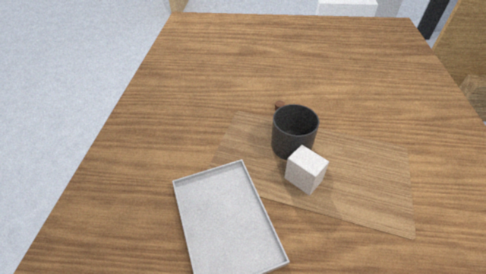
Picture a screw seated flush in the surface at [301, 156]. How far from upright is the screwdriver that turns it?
0 degrees
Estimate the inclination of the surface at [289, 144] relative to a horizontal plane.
89 degrees
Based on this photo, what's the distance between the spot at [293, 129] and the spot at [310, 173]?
19.1cm
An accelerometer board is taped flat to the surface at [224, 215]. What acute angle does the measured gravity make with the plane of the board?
90 degrees
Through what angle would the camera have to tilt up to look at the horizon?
48 degrees
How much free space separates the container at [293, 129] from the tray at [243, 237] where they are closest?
8.3cm
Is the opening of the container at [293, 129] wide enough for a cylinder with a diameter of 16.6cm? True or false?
False
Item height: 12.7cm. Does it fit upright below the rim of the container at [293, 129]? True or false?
False
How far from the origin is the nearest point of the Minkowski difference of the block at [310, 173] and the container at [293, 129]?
0.9cm
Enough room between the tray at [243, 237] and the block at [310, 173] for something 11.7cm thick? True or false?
False
